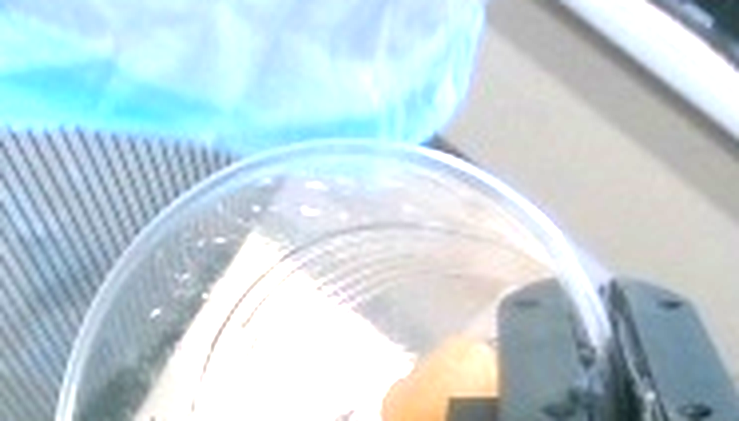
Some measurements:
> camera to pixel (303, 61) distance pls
Estimated at 199mm.
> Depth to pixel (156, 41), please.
I'd estimate 190mm.
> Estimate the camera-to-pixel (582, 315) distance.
Pixel (582, 315) sits about 99mm away.
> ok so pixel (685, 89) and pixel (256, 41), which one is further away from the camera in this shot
Pixel (685, 89) is the farther one.
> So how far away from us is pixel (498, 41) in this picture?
1567mm from the camera.
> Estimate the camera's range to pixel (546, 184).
Pixel (546, 184) sits about 1592mm away.
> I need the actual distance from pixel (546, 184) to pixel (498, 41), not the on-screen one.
It comes to 272mm.
